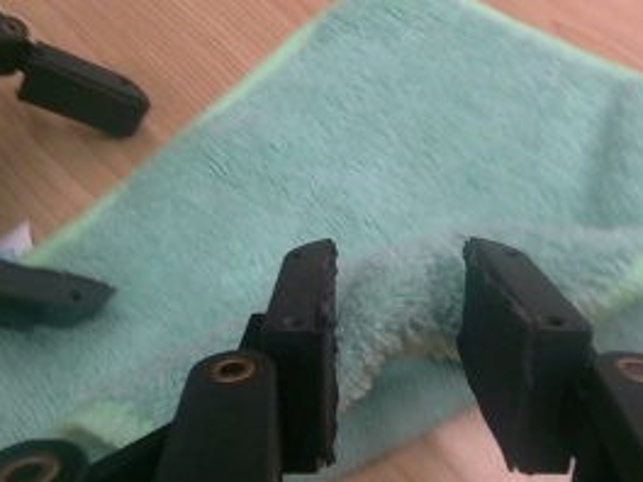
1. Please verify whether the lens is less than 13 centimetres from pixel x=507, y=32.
No
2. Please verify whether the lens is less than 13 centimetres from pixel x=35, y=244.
No
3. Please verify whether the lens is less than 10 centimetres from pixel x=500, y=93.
No
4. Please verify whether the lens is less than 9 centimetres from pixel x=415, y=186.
No
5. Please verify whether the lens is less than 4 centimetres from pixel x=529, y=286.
No
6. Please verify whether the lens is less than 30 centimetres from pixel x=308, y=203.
Yes
